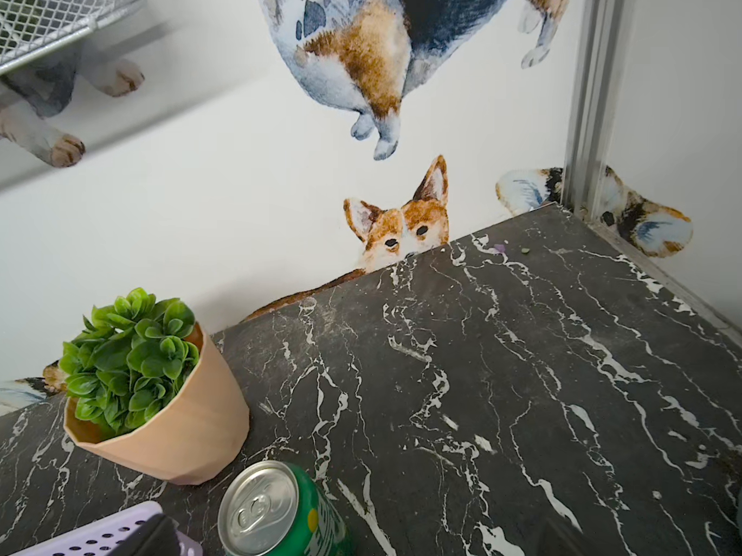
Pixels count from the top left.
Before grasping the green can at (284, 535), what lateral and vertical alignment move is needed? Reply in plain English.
The offset is 4.4 centimetres left and 10.8 centimetres down.
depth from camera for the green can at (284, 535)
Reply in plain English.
21.1 centimetres or so.
